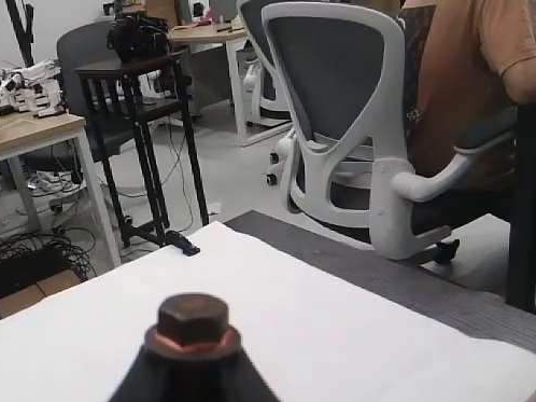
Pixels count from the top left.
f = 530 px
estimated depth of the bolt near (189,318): 10.4 cm
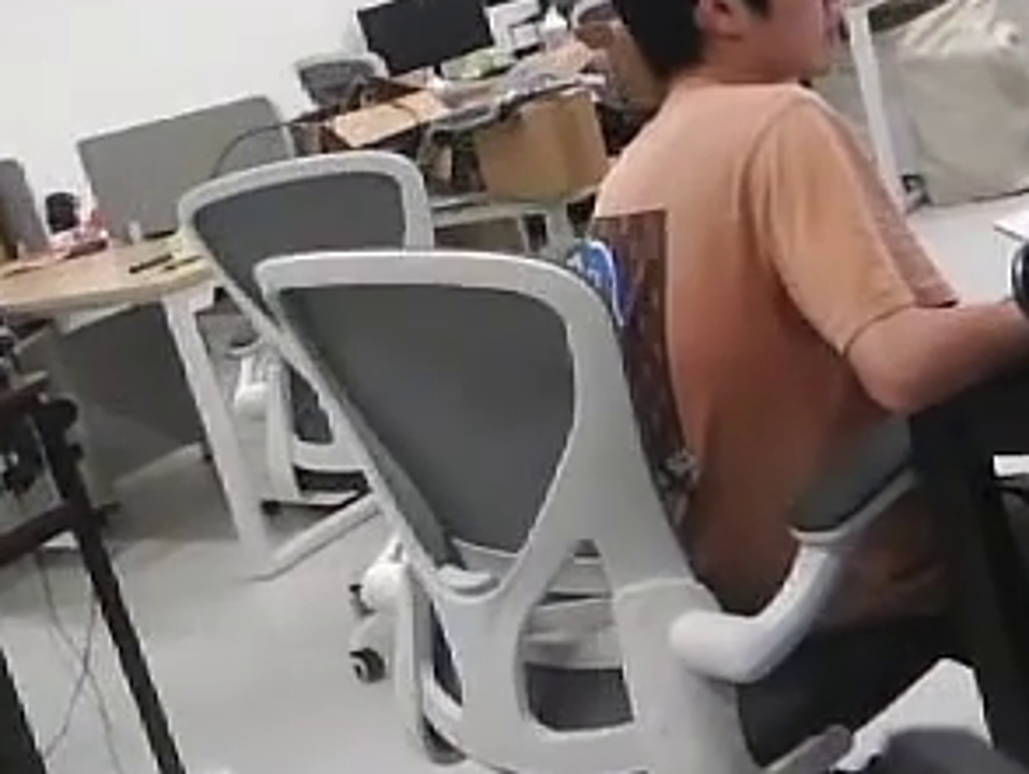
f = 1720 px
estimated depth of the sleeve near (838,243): 154.5 cm
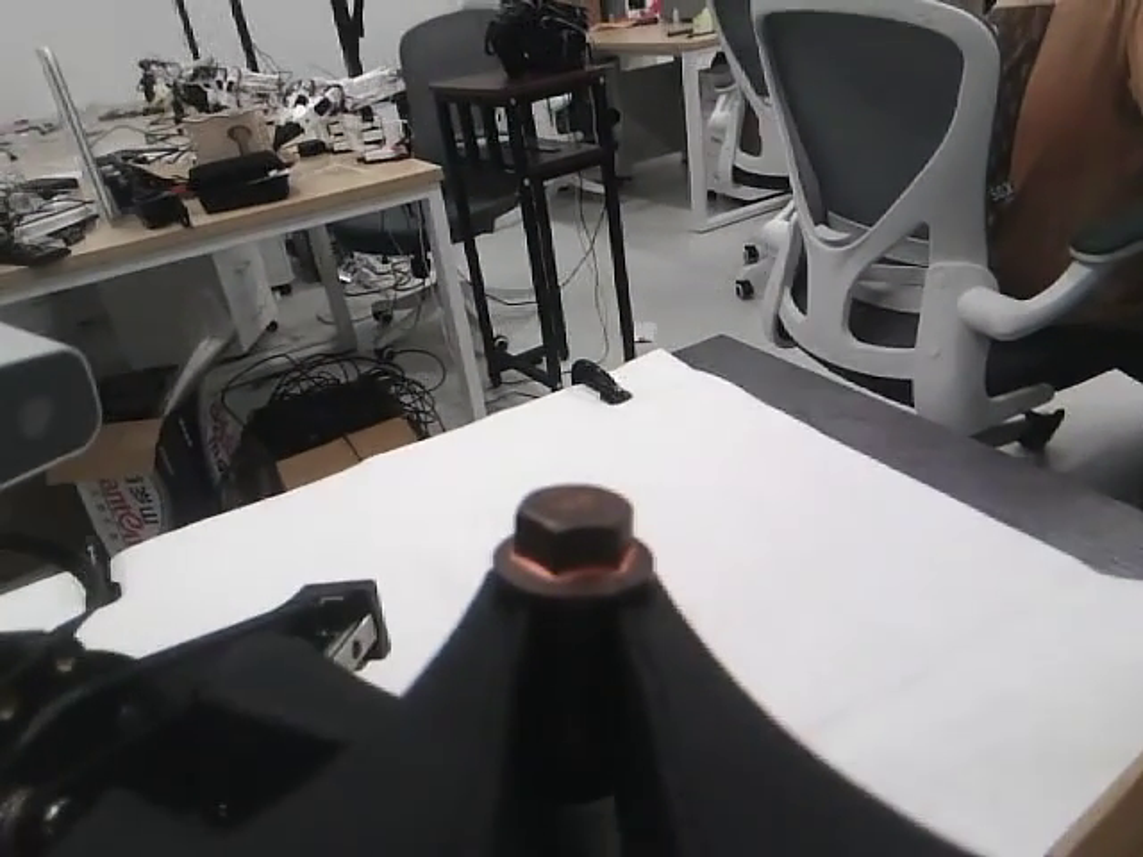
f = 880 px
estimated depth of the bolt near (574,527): 10.4 cm
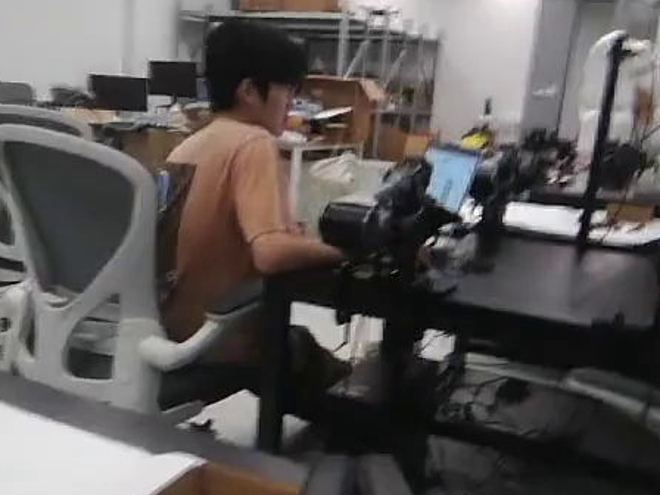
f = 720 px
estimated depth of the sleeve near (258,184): 156.5 cm
